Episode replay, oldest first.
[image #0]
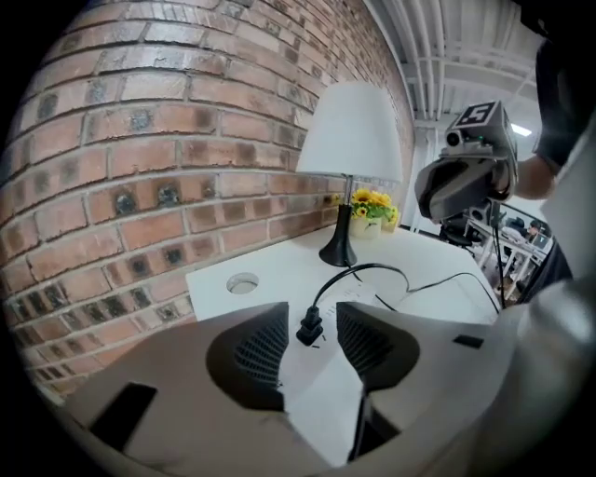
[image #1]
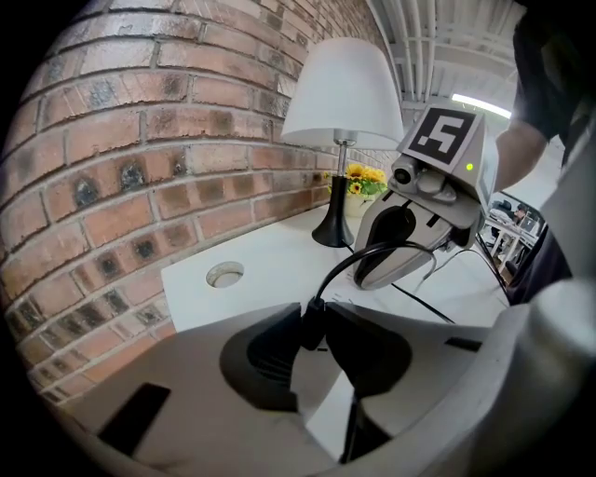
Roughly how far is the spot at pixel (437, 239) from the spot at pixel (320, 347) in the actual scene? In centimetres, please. 14.8 cm.
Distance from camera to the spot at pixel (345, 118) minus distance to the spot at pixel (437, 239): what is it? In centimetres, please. 3.7 cm.
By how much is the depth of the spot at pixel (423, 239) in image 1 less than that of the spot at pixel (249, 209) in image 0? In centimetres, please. 20.0 cm.
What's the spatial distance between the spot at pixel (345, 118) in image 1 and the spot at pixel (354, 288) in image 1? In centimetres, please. 20.9 cm.
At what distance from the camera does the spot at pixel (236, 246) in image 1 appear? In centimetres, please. 25.6 cm.
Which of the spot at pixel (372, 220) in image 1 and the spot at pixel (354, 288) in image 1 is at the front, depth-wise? The spot at pixel (372, 220) in image 1.
